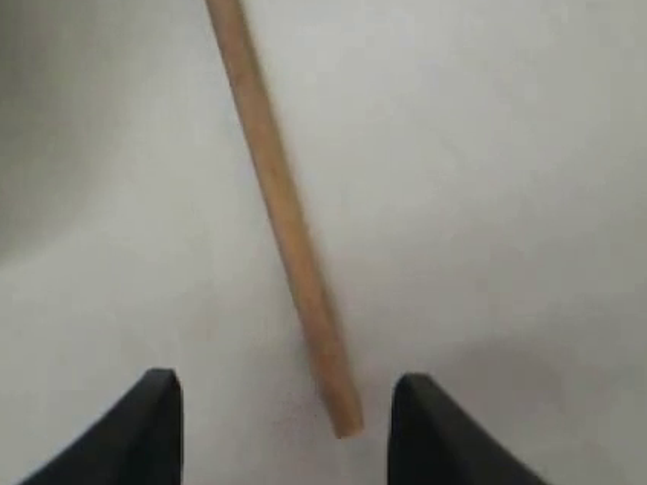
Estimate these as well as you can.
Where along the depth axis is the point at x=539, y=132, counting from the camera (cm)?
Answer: About 14.3cm from the camera.
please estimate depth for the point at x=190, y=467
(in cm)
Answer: Looks like 15.9cm.
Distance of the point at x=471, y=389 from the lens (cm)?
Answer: That's 14.9cm.
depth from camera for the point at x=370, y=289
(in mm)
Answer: About 150mm from the camera.
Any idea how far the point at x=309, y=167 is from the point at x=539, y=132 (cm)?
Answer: About 4.3cm apart.
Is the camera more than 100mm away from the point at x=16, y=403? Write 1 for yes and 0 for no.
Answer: 1
